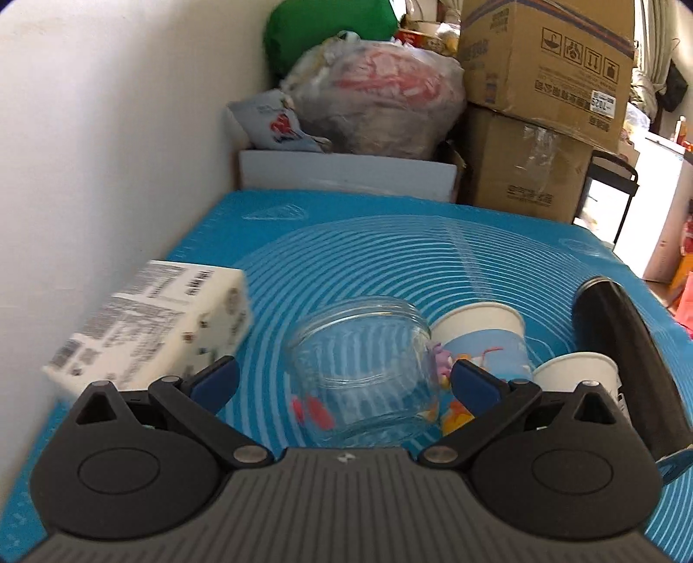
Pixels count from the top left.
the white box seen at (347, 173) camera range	50.2 cm
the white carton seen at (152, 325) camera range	16.2 cm
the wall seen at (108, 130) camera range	20.4 cm
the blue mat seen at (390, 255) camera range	36.2 cm
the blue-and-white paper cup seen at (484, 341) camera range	16.0 cm
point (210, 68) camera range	36.1 cm
